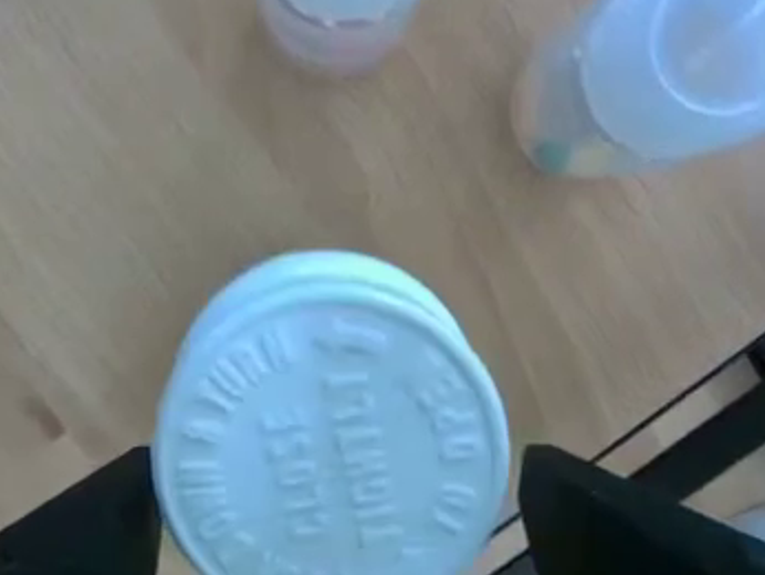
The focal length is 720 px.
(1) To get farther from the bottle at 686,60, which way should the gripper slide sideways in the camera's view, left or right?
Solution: left
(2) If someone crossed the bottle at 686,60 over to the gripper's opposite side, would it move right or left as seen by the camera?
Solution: left
